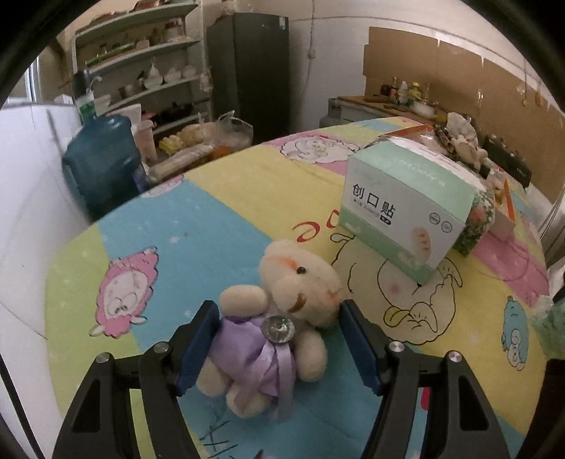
### Verify: the point at (368, 267) has smaller depth from the camera than the point at (238, 62).
yes

### How far is the point at (391, 304) from where the picture was taken?
around 0.130 meters

### Depth of the point at (124, 182) from the viewer?
around 0.556 meters

### the depth at the point at (267, 162)?
around 0.263 meters

### Depth to the point at (196, 355), please.
around 0.075 meters

### Need depth of the point at (247, 74) from the camera.
around 1.318 meters

